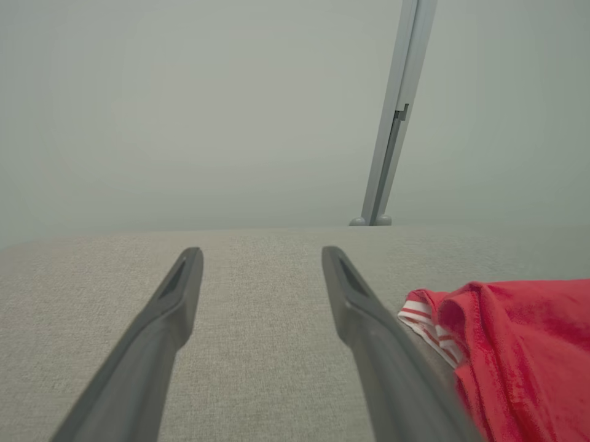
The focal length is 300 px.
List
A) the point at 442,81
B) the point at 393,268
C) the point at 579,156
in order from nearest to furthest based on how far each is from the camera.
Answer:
1. the point at 393,268
2. the point at 442,81
3. the point at 579,156

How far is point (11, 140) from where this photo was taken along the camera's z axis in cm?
53.0

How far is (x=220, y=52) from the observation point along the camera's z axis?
0.552m

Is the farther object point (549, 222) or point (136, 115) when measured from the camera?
point (549, 222)

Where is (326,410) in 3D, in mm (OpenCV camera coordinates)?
(20, 120, 185)

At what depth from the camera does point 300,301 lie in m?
0.271

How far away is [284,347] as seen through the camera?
0.224 m

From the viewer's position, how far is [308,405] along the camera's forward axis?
0.612 feet

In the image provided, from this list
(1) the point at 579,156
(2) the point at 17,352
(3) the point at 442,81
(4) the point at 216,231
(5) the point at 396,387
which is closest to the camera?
(5) the point at 396,387

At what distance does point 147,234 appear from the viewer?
14.98 inches

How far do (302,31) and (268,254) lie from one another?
450 mm

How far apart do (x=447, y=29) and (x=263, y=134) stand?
1.361ft

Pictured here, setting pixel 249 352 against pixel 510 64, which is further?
pixel 510 64

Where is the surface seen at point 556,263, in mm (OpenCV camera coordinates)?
(325, 53, 387)

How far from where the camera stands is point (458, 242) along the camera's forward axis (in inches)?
16.19

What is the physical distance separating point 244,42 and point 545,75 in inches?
25.64

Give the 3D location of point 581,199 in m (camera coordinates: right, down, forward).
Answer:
(0.774, -0.059, 0.849)

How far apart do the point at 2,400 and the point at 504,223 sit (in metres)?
1.018

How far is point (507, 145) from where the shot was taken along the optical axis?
2.446 feet

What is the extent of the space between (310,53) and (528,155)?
1.931 ft

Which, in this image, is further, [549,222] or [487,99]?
[549,222]

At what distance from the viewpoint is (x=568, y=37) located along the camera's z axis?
65.8 centimetres

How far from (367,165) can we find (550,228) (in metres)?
0.347
